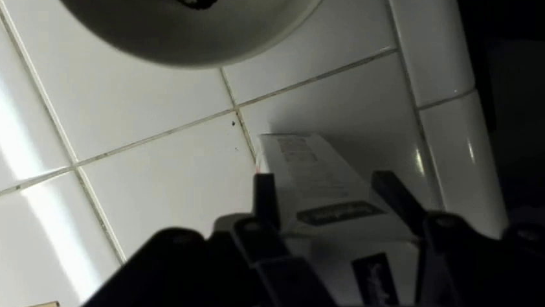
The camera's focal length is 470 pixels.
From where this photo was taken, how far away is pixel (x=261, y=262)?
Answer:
4.1 in
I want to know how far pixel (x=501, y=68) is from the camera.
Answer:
44.2 in
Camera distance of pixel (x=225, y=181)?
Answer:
12.0 in
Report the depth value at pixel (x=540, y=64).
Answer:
44.1 in
